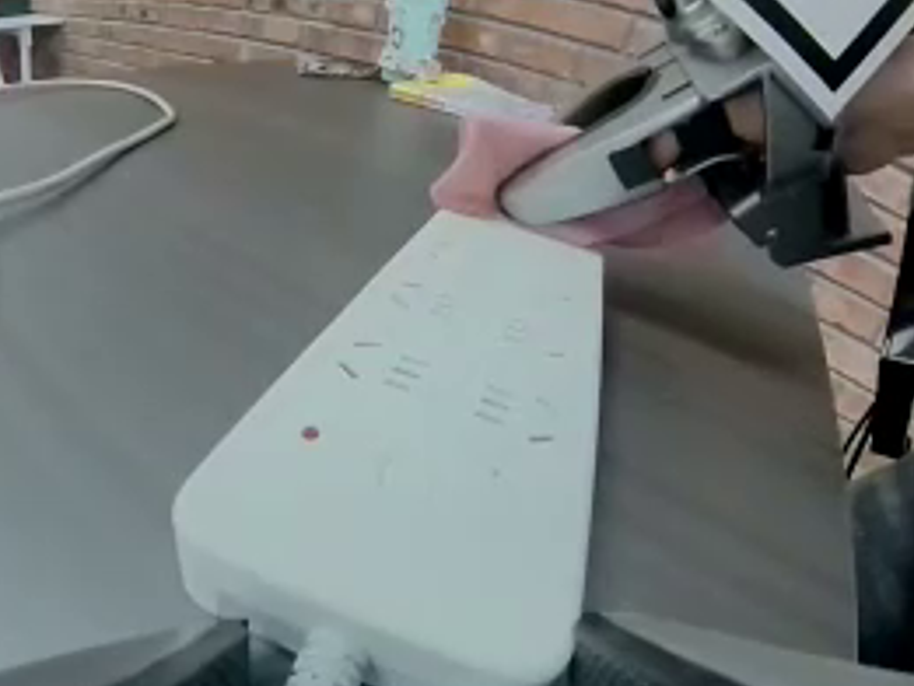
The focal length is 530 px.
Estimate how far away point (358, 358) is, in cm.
14.4
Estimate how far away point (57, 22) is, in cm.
136.2
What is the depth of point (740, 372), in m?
0.245
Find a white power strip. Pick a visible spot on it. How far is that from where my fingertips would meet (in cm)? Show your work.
Where the fingertips would meet: at (447, 612), depth ≈ 11.0 cm
White power strip: at (428, 414), depth ≈ 13.2 cm
Ahead = object depth - fingertip depth = 13.2 - 11.0 = 2.2 cm
Right of the fingertips ≈ -0.3 cm
Down from the fingertips ≈ -4.2 cm
Total distance = sqrt(ahead^2 + right^2 + down^2) = sqrt(2.2^2 + (-0.3)^2 + (-4.2)^2) = 4.8 cm
